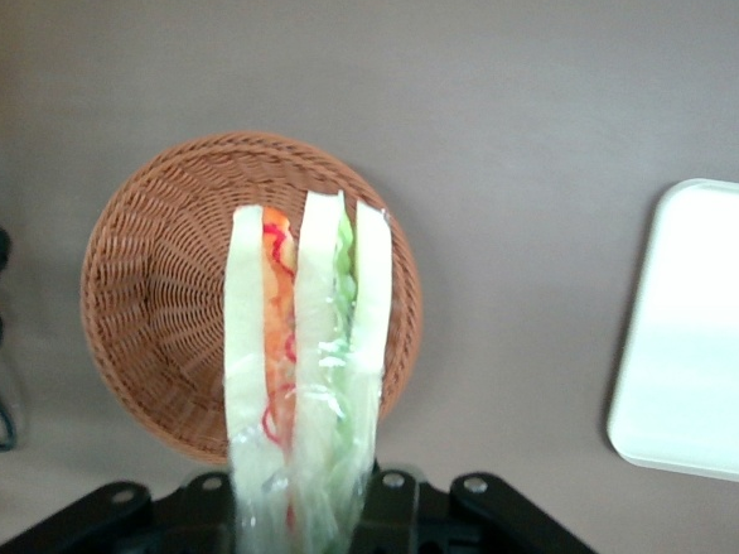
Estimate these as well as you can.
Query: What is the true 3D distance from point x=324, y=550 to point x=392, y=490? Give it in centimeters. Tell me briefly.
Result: The 3D distance between point x=324, y=550 and point x=392, y=490 comes to 2.1 centimeters.
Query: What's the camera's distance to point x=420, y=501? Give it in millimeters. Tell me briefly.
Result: The estimated depth of point x=420, y=501 from the camera is 112 millimeters.
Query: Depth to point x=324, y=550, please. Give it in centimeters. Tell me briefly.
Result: Point x=324, y=550 appears at a camera distance of 11.2 centimeters.
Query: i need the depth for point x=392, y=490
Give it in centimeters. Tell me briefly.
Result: Measured from the camera, point x=392, y=490 is 11.2 centimeters away.
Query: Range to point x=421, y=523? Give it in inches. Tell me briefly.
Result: The range from the camera to point x=421, y=523 is 4.1 inches.
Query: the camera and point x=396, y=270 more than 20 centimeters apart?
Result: yes
